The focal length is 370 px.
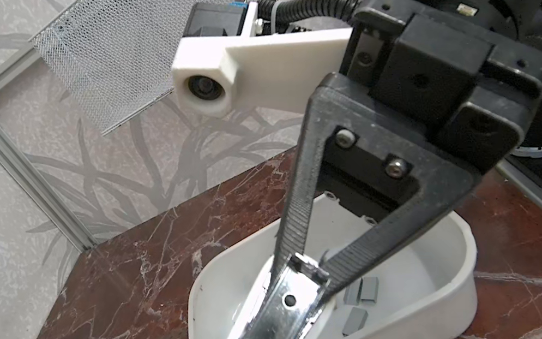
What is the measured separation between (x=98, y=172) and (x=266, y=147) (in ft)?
1.201

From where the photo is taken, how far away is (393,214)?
14.0 centimetres

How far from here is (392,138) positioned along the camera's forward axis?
14.9 centimetres

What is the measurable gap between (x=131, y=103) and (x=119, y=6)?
15.4 cm

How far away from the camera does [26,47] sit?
1.937ft

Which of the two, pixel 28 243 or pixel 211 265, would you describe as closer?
pixel 211 265

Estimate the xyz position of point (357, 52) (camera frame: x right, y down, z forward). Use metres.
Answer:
(0.033, -0.044, 0.158)

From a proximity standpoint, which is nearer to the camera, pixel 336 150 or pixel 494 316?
pixel 336 150

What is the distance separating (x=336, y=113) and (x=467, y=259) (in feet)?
0.604

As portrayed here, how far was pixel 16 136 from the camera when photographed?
69.2 centimetres

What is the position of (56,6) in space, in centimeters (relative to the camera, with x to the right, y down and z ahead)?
(-38.1, -27.1, 60.1)

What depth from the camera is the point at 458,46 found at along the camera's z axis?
0.447ft

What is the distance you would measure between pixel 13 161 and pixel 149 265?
389mm

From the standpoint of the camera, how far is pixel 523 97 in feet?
0.439

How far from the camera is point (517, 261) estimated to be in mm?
342

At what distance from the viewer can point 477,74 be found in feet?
0.438

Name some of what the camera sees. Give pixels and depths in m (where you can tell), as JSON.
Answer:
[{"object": "staples", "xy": [361, 292]}, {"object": "white tray", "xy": [419, 323], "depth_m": 0.281}, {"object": "small stapler", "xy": [282, 326], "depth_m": 0.124}]

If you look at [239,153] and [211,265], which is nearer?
[211,265]
